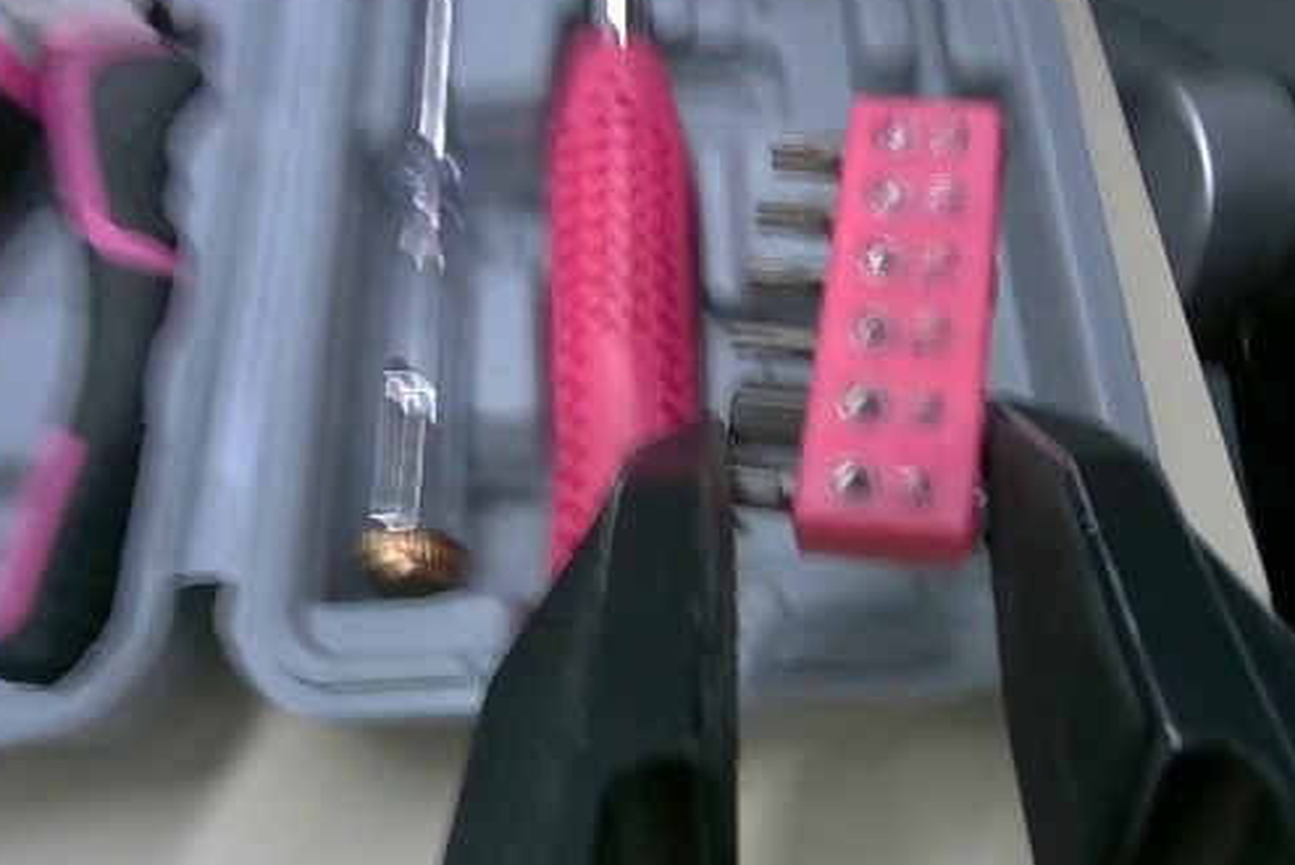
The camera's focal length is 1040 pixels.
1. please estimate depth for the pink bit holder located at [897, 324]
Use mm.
about 97 millimetres
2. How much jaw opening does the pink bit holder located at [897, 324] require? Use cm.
about 1.6 centimetres
